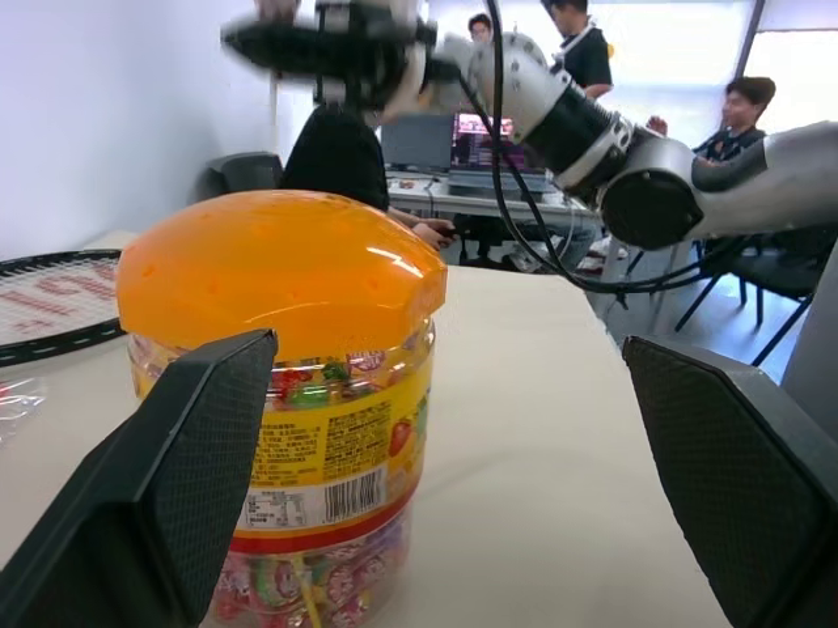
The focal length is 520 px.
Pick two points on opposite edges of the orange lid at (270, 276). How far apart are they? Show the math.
Real size ≈ 12.5 cm
Edges: (118, 276), (445, 276)
Size in the image = 445 - 118 = 327 px
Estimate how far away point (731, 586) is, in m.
0.07
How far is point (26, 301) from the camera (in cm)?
56.7
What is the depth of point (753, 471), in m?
0.07
